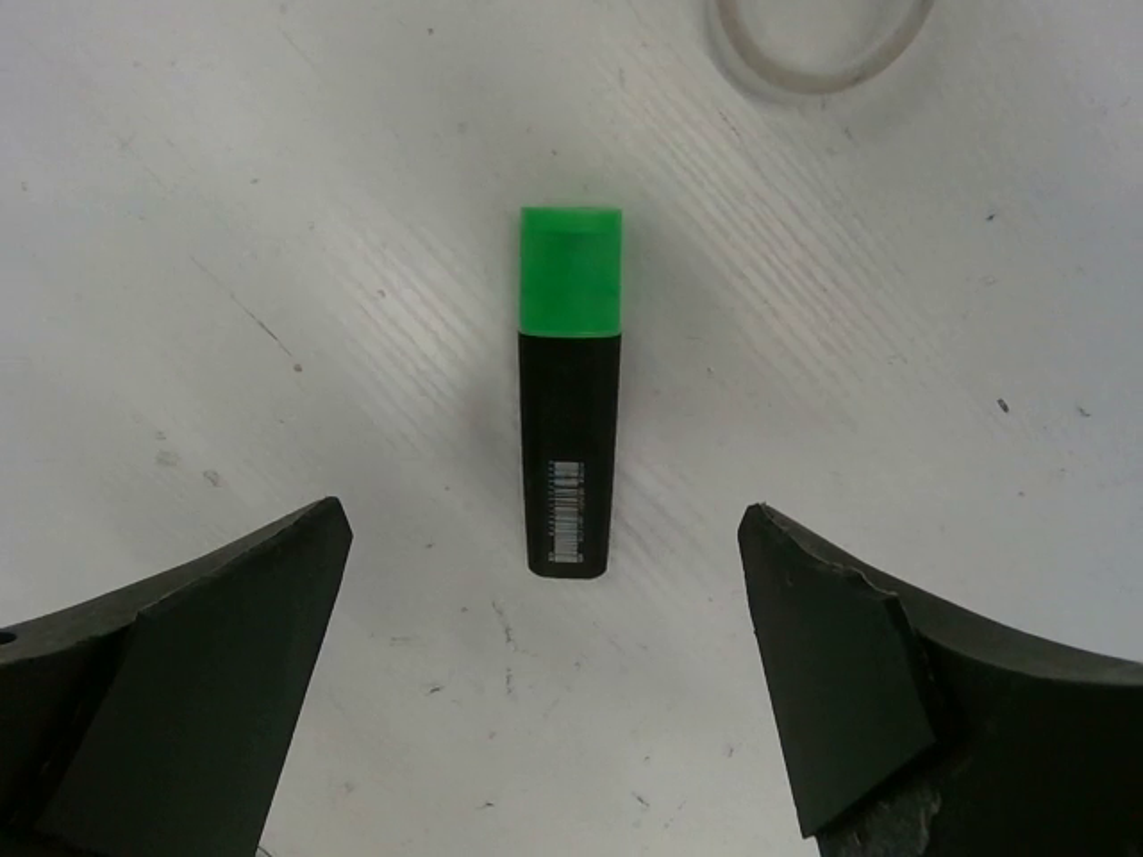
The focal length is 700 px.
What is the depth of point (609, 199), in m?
0.184
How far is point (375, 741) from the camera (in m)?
0.247
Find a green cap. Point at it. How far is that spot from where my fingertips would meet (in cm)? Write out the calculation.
Where the fingertips would meet: pixel (542, 517), depth ~ 14.9 cm
Green cap: pixel (568, 245), depth ~ 17.3 cm
Ahead = object depth - fingertip depth = 17.3 - 14.9 = 2.4 cm
Right of the fingertips ~ 0.5 cm
Down from the fingertips ~ -6.5 cm
Straight-line distance = sqrt(ahead**2 + right**2 + down**2) = sqrt(2.4**2 + 0.5**2 + (-6.5)**2) = 6.9 cm
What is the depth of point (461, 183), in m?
0.186
